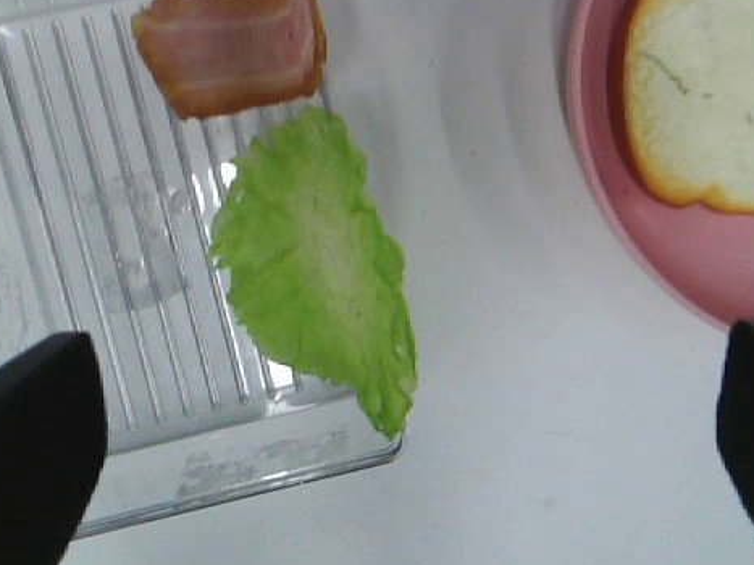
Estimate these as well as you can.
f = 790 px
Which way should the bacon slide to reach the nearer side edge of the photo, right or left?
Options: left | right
left
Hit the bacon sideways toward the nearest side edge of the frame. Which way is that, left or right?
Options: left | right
left
